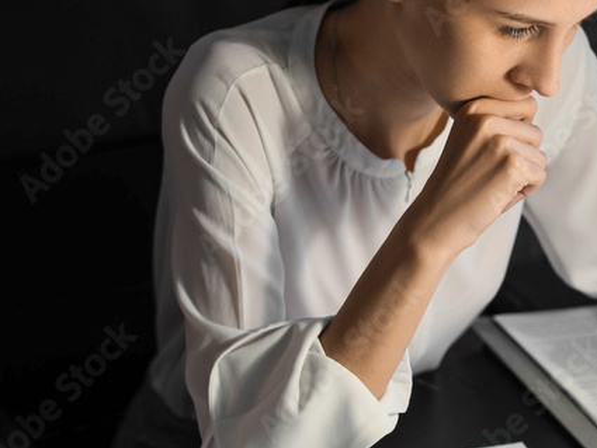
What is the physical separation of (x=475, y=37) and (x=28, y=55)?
1.72 ft

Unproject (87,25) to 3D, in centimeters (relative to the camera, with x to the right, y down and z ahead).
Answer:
(-22, -21, 149)

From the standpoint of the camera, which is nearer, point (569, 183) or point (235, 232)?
point (235, 232)

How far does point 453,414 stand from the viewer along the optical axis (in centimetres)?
124

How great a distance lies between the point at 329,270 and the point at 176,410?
22cm

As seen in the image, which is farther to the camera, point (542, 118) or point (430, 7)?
point (542, 118)

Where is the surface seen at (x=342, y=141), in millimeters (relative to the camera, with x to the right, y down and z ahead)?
(42, -80, 1333)

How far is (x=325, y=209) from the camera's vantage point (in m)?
1.35

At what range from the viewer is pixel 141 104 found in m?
1.51

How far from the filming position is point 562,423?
121cm

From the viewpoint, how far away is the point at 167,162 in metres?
1.29

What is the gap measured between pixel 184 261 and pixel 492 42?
0.33 metres

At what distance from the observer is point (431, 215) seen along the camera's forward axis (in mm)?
1123

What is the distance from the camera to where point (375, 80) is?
4.38 ft

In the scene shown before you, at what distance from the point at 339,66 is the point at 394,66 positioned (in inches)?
2.2

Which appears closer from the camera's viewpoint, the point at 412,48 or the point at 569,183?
the point at 412,48

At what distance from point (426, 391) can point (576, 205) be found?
286mm

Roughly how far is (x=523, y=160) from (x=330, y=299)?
318 mm

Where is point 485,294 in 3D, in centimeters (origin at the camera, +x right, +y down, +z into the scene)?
(19, 7, 140)

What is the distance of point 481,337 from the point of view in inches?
53.5

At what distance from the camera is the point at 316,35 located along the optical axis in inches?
53.0
